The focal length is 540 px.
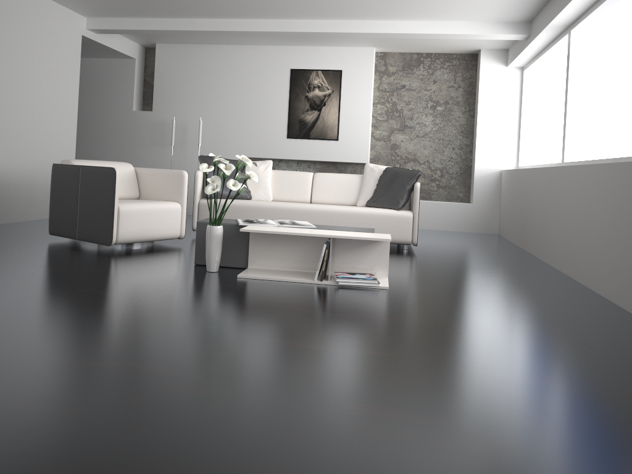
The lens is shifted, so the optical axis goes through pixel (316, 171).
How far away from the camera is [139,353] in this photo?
2.02 m

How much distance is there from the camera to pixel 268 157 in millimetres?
7851

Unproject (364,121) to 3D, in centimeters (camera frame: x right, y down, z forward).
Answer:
(68, -70, 764)

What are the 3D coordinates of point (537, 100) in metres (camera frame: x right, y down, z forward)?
(2.97, -0.95, 7.29)

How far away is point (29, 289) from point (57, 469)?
75.6 inches

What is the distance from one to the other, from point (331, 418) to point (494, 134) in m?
6.38

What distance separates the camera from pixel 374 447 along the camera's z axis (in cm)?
141

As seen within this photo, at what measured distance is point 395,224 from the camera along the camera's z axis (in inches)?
205

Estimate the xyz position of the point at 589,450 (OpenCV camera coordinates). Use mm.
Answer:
(734, 749, 1458)

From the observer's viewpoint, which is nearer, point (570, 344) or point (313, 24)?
point (570, 344)

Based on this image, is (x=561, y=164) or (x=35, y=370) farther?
(x=561, y=164)

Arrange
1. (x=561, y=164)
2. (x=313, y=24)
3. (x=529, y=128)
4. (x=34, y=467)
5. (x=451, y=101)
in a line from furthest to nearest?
1. (x=451, y=101)
2. (x=529, y=128)
3. (x=313, y=24)
4. (x=561, y=164)
5. (x=34, y=467)

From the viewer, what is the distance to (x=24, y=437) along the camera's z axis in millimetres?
1366

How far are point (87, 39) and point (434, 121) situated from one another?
15.8 ft

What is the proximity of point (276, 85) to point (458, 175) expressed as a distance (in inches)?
114

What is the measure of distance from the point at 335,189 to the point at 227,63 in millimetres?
3139

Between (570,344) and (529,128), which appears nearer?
(570,344)

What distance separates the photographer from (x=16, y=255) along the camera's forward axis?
3.88 metres

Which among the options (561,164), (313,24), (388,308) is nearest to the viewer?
(388,308)

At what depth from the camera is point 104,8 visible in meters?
6.40

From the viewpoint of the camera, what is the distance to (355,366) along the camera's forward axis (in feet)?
6.55

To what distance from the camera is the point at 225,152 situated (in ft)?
26.1

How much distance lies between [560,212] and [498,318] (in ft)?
6.94
